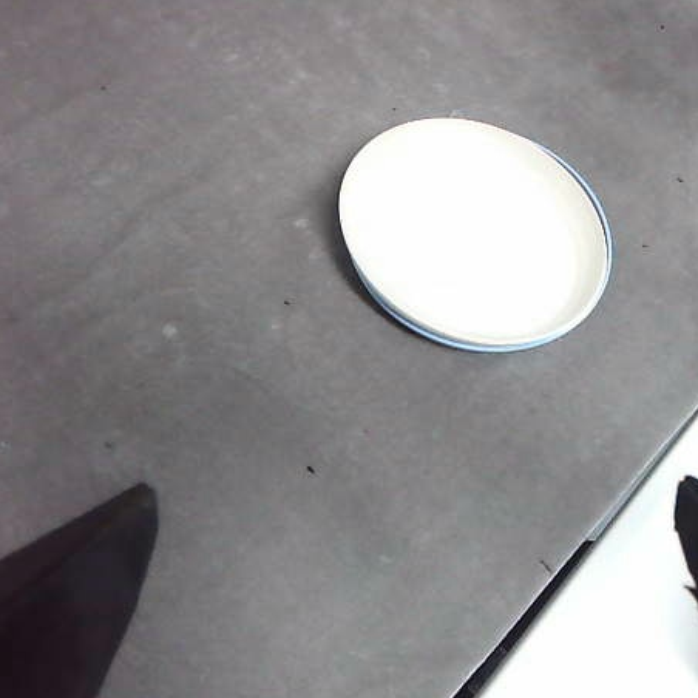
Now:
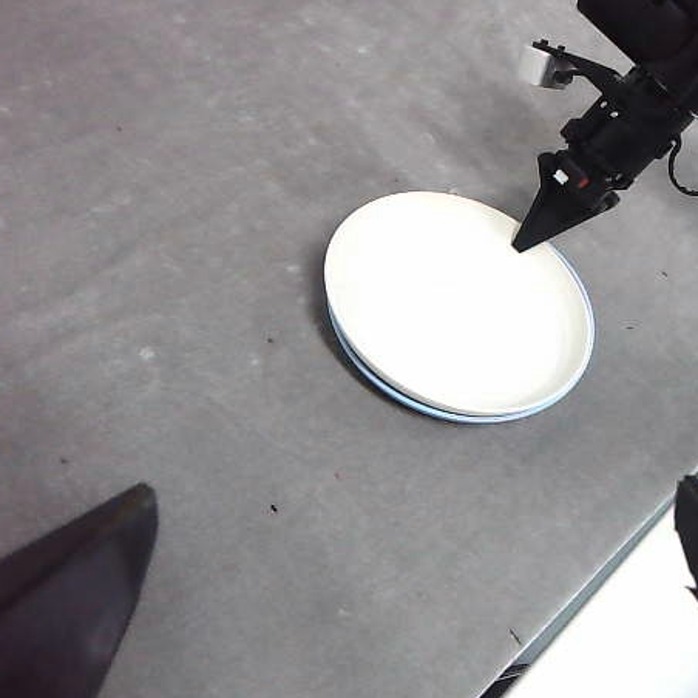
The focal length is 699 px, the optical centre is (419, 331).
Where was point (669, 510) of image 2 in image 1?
[686, 432]
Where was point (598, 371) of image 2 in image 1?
[615, 292]
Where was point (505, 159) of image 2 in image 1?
[506, 68]
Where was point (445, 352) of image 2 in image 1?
[459, 296]
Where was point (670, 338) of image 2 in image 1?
[687, 251]
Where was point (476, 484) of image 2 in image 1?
[499, 424]
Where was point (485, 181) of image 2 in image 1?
[487, 97]
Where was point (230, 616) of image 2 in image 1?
[283, 574]
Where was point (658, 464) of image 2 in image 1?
[676, 386]
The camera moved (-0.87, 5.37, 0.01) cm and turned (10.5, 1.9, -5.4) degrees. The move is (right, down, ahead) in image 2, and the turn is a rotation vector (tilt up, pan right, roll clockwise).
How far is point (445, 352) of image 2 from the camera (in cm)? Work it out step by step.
Same point in image 1: (459, 296)
Lens distortion: small
Corrected for the turn = (459, 296) rotated by (-10.5, -1.9, 5.4) degrees = (433, 427)
Shift in y = 427 - 352 = 75 px
Pixels from centre = 427 - 331 = 96 px
Depth = (focal length * move down - pixels from centre * move ahead) / shift = (699 * 5.37 - 96 * 0.01) / 75 = (3753.63 - 0.96) / 75 = 3752.67 / 75 = 50.0 cm
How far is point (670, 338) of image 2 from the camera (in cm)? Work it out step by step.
Same point in image 1: (687, 251)
Lens distortion: small
Corrected for the turn = (687, 251) rotated by (-10.5, -1.9, 5.4) degrees = (661, 404)
Shift in y = 404 - 338 = 66 px
Pixels from centre = 404 - 331 = 73 px
Depth = (focal length * move down - pixels from centre * move ahead) / shift = (699 * 5.37 - 73 * 0.01) / 66 = (3753.63 - 0.73) / 66 = 3752.9 / 66 = 56.9 cm
